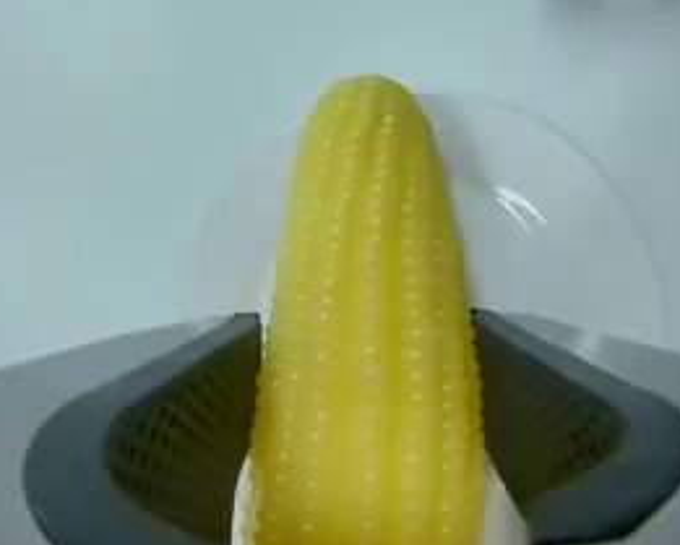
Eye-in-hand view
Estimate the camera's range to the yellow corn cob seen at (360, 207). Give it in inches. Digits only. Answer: 4.1
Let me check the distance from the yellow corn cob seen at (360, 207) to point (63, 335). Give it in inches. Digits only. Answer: 6.1
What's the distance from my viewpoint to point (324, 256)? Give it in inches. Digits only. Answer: 4.1
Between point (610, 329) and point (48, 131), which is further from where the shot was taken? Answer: point (48, 131)
